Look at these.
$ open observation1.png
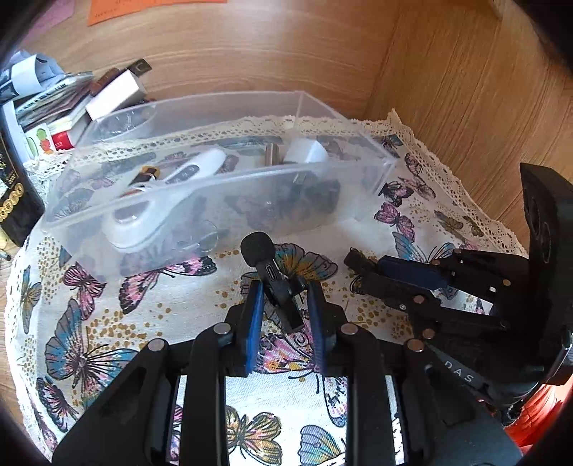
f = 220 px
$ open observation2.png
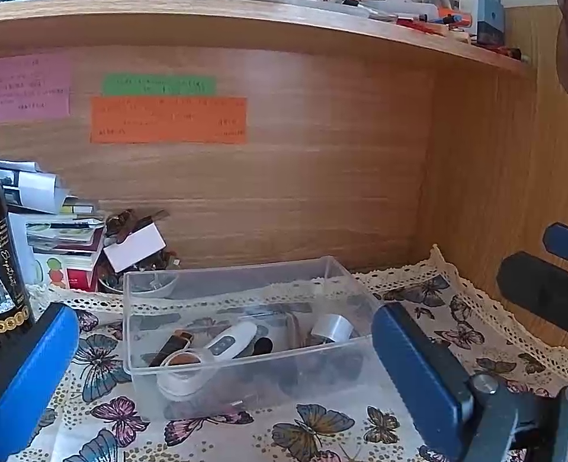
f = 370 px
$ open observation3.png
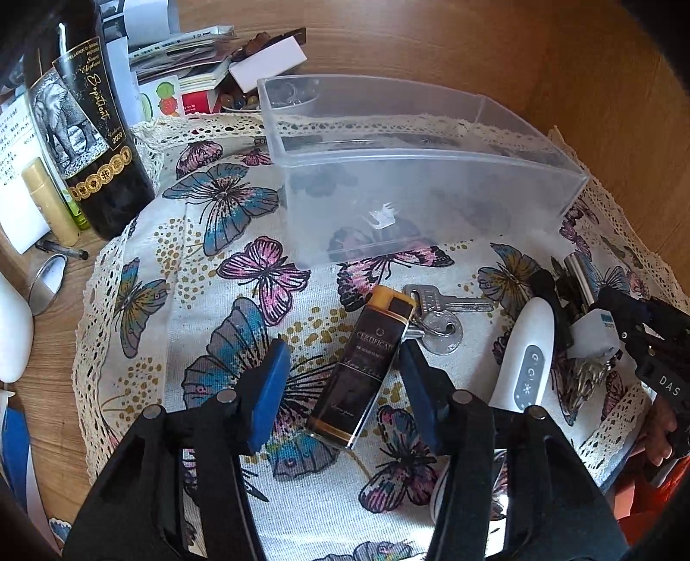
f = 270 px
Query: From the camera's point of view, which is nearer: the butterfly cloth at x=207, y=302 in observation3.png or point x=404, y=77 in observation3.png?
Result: butterfly cloth at x=207, y=302 in observation3.png
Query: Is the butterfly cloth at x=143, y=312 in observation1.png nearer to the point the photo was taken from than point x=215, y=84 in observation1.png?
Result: yes
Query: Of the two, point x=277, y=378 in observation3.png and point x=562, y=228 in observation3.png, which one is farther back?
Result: point x=562, y=228 in observation3.png
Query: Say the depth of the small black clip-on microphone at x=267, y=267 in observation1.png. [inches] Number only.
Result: 4.7
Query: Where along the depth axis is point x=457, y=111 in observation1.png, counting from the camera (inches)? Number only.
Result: 8.9
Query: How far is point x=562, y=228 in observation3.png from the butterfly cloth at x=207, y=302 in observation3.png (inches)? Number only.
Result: 13.0
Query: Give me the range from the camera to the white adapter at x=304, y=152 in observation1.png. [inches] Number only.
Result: 8.0
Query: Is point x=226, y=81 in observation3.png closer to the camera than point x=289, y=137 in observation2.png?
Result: yes
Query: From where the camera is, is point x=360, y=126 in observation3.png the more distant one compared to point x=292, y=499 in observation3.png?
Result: yes
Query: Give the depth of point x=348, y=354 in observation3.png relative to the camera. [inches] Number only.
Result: 4.5
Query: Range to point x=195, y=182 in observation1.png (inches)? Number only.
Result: 4.0
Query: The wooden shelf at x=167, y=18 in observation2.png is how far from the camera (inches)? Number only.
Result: 8.9
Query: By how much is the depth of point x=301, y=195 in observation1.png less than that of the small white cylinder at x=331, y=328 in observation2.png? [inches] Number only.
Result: 9.3
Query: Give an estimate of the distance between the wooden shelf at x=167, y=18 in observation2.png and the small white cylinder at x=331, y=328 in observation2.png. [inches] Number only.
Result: 13.2
